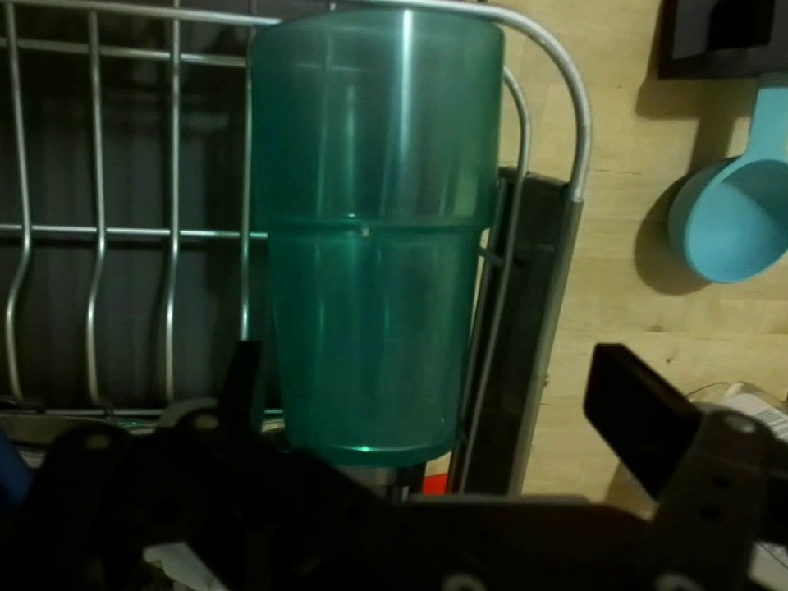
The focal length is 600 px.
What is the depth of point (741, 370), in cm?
39.6
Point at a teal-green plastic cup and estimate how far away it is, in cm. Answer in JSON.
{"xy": [376, 91], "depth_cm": 17.8}
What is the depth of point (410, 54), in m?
0.175
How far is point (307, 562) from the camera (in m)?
0.082
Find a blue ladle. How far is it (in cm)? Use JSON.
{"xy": [741, 202], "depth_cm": 33.8}
